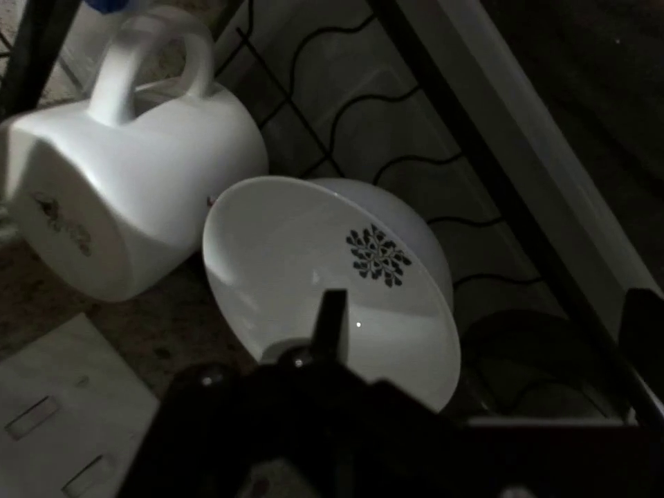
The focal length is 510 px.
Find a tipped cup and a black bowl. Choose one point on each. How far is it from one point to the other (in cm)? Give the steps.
Tipped cup: at (169, 166), depth ≈ 23.6 cm
Black bowl: at (519, 335), depth ≈ 27.7 cm
Difference across the image ≈ 19.3 cm
Depth difference = 27.7 - 23.6 = 4.1 cm
Total distance = √(difference across the image² + depth difference²) = √(19.3² + 4.1²) = 19.7 cm
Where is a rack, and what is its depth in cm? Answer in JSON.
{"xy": [453, 117], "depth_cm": 21.0}
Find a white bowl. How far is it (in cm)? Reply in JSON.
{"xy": [301, 263], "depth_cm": 29.4}
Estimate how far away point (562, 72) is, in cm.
24.6
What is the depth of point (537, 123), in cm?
22.8
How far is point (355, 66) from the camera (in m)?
0.24
